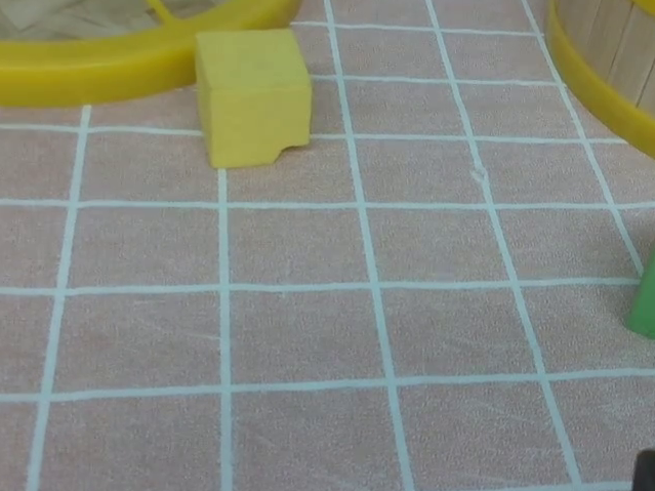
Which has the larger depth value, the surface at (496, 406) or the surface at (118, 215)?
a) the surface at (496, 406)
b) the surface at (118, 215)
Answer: b
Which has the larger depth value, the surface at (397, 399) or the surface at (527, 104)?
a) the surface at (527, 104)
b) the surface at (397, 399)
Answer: a
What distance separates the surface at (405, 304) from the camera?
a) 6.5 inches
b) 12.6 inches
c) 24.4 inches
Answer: b
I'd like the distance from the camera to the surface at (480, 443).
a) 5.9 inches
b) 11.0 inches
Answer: b
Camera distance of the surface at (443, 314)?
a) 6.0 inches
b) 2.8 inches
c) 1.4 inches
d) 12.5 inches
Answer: d
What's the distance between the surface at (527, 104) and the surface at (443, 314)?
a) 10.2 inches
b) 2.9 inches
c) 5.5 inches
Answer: c
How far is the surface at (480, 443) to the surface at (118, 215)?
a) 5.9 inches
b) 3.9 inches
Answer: a
